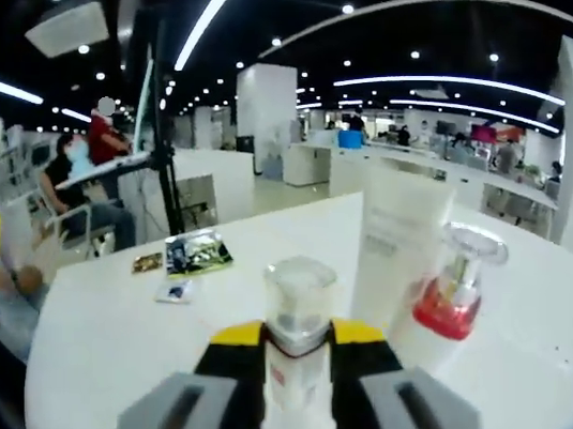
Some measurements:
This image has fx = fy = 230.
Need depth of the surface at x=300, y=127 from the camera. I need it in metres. 3.82
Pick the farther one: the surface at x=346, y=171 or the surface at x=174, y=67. surface at x=174, y=67
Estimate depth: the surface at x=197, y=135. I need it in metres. 4.95
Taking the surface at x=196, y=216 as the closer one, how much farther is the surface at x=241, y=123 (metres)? 2.46
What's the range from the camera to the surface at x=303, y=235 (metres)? 0.46
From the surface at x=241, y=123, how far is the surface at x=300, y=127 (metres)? 1.52
